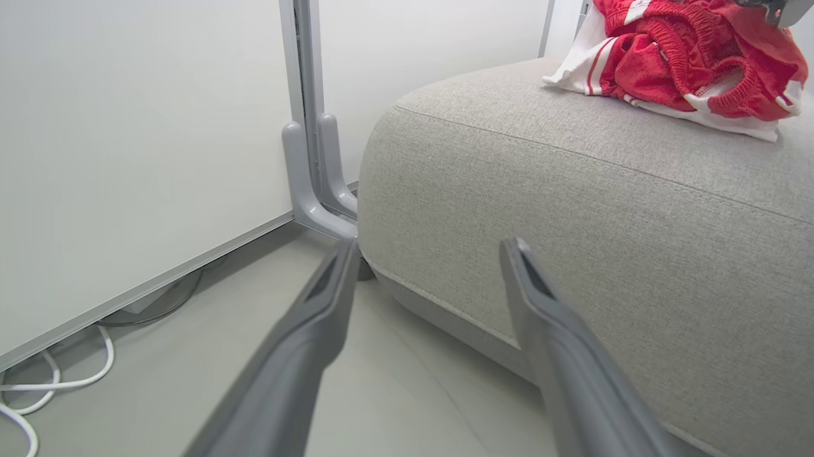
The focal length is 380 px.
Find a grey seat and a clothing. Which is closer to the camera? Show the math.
Grey seat: at (640, 226), depth ≈ 29.9 cm
Clothing: at (678, 57), depth ≈ 33.2 cm
Comparison: 29.9 < 33.2
Closer: grey seat
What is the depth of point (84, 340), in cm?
51.4
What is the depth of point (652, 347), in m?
0.32
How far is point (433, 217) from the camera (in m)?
0.42
